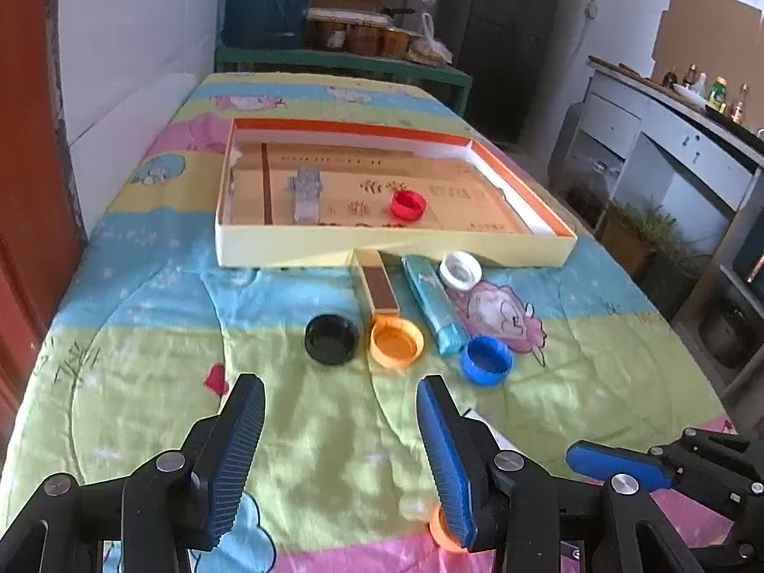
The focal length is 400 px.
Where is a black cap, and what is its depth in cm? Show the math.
Pixel: (331, 335)
Opposite edges: (304, 339), (357, 339)
Span in the image = 357 - 304 = 53 px
True span: about 3.0 cm
Distance from the camera = focal length * true span / span in the image = 400 * 3.0 / 53 = 22.6 cm
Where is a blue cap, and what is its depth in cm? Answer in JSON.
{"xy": [485, 361], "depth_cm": 22.9}
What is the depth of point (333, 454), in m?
0.176
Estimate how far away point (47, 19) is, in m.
0.151
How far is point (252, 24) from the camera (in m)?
0.993
